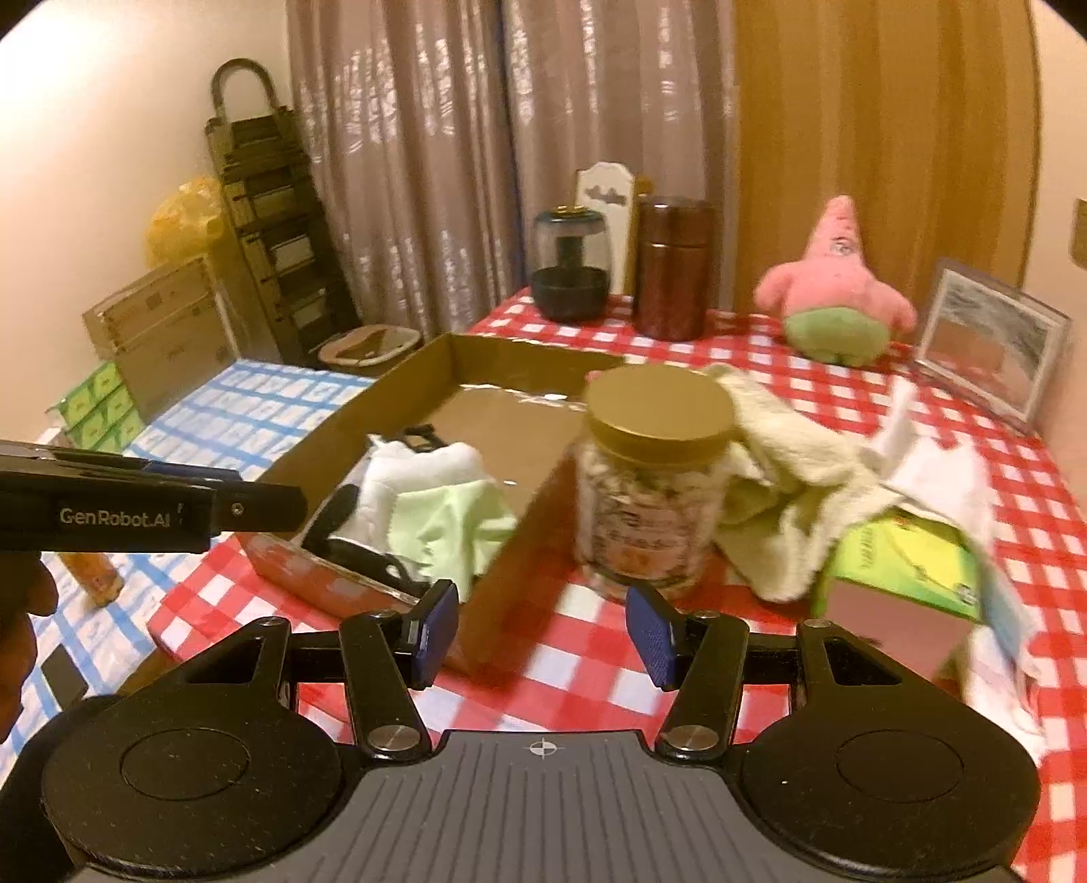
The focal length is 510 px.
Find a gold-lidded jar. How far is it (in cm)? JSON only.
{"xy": [658, 424], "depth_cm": 27.0}
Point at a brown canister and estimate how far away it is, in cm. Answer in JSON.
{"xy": [673, 225], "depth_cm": 58.9}
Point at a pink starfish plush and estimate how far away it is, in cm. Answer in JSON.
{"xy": [840, 314], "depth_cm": 54.2}
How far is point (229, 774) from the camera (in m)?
0.043
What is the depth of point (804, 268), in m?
0.573
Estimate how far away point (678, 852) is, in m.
0.038
